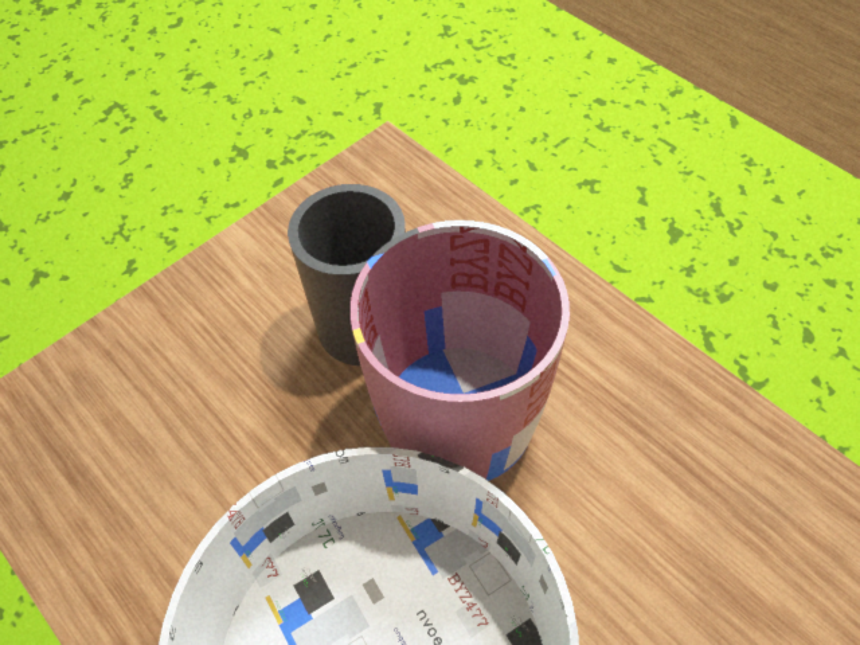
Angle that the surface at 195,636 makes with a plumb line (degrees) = 2
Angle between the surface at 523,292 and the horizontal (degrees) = 88
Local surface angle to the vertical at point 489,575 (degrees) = 90
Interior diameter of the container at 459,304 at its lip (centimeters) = 8.0
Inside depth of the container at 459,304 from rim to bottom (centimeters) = 9.0
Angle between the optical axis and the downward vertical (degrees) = 33
